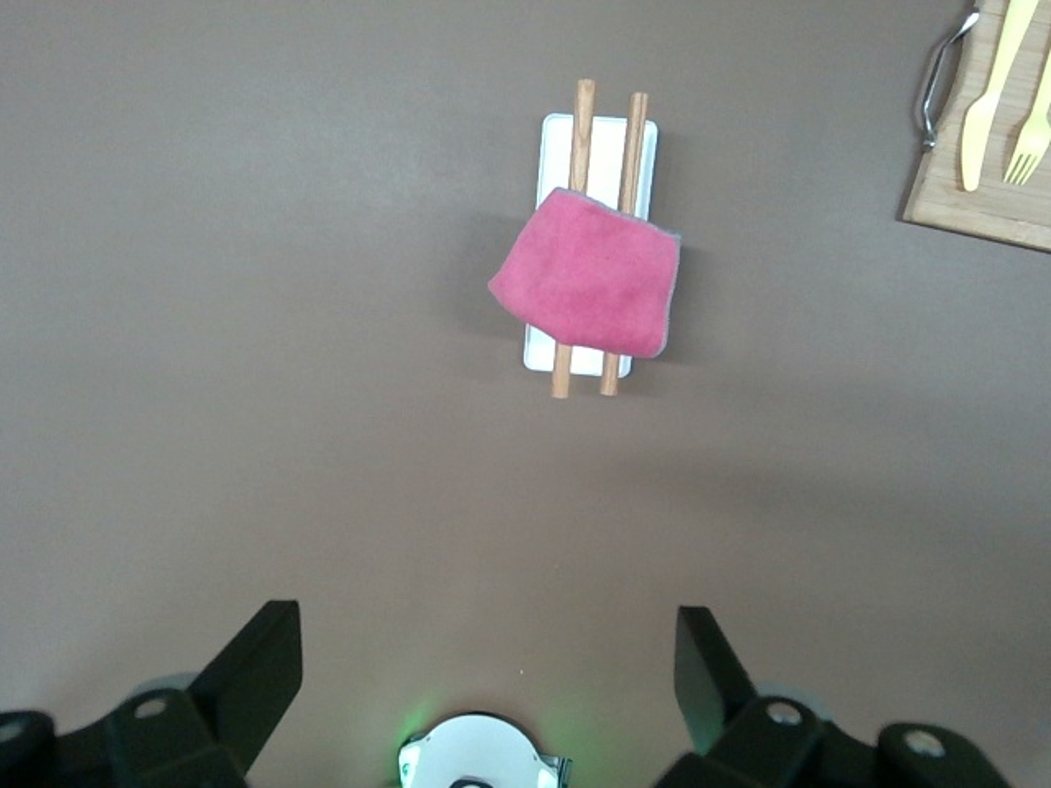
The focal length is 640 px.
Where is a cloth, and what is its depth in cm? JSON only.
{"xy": [588, 271], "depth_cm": 49.4}
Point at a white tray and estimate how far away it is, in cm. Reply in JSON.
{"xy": [555, 132], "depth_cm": 58.5}
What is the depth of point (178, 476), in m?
0.697
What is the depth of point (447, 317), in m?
0.643
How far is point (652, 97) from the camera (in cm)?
58.7
